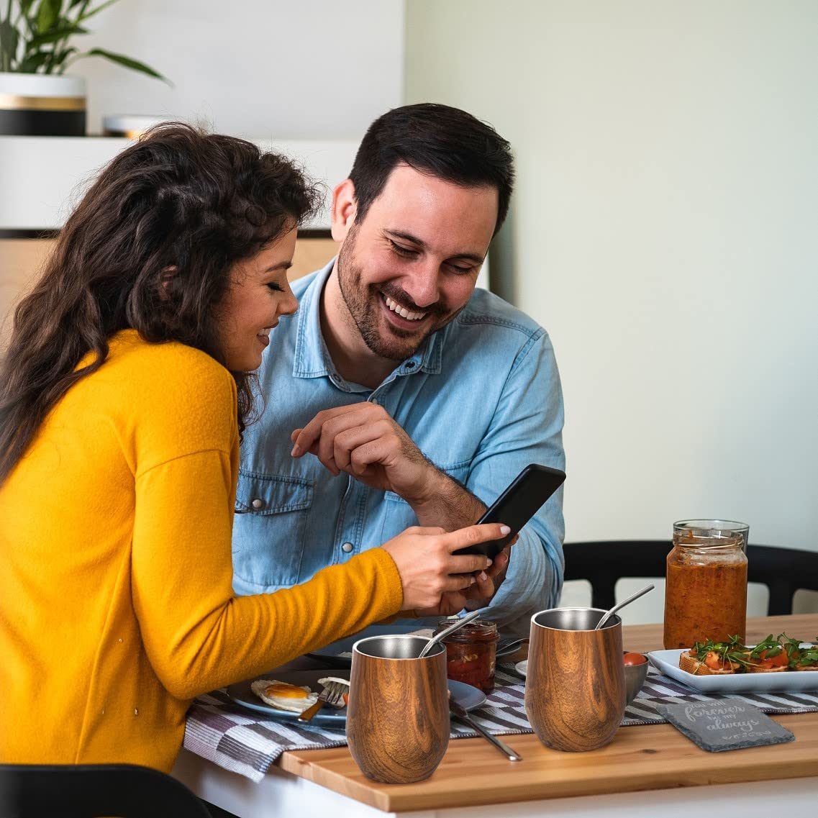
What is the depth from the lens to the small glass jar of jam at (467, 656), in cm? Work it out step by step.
Edges: (486, 621), (486, 695)
Actual span across the line of sight ≈ 6.6 cm
Span in the image = 695 − 621 = 74 px
Focal length ≈ 2150 px
Depth = focal length × actual span / span in the image = 2150 × 6.6 / 74 = 191.8 cm
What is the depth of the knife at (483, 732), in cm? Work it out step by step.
Edges: (448, 701), (519, 761)
Actual span across the line of sight ≈ 7.7 cm
Span in the image = √((519 − 448)² + (761 − 701)²) = 93 px
Depth = focal length × actual span / span in the image = 2150 × 7.7 / 93 = 178.0 cm
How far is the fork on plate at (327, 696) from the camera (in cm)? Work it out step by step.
Edges: (298, 716), (347, 694)
Actual span across the line of sight ≈ 4.6 cm
Span in the image = √((347 − 298)² + (716 − 694)²) = 54 px
Depth = focal length × actual span / span in the image = 2150 × 4.6 / 54 = 183.1 cm
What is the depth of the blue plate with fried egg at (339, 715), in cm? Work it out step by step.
Edges: (227, 689), (475, 709)
Actual span across the line of sight ≈ 21.5 cm
Span in the image = √((475 − 227)² + (709 − 689)²) = 249 px
Depth = focal length × actual span / span in the image = 2150 × 21.5 / 249 = 185.6 cm
